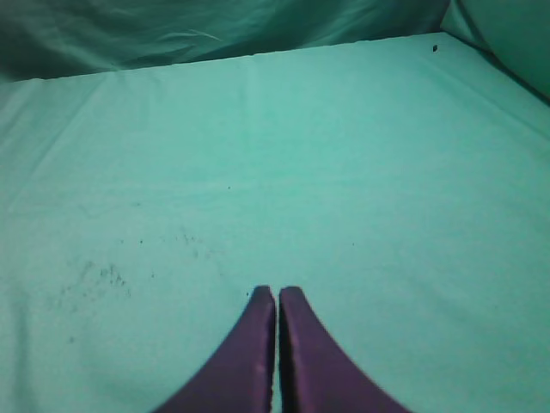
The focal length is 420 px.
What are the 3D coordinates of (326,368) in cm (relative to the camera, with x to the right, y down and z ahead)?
(0.9, 3.2, 7.6)

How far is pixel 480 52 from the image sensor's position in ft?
1.72

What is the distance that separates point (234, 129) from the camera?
18.21 inches

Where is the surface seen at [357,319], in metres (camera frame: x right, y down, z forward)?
(0.049, 0.078, 0.258)

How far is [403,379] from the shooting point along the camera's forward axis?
22.6 centimetres

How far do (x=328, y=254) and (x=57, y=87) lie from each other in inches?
21.25

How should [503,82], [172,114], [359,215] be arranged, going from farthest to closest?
1. [172,114]
2. [503,82]
3. [359,215]

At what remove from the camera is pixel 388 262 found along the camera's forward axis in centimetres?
28.8

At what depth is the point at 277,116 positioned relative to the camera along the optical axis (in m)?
0.47

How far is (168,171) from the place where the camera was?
1.366ft

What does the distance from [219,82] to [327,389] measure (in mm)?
536

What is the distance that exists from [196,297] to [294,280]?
0.07m

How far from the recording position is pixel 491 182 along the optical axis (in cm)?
33.7

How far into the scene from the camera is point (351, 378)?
0.241 feet

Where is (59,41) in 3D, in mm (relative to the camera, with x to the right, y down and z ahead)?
(-340, -233, 665)

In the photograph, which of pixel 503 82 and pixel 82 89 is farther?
pixel 82 89

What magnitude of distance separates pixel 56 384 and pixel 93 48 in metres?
0.56

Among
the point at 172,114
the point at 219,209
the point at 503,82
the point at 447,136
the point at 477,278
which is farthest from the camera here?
the point at 172,114

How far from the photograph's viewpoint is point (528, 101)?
42.3cm

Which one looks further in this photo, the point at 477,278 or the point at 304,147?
the point at 304,147

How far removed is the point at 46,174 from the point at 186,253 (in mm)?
221

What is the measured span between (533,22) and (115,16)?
21.60 inches
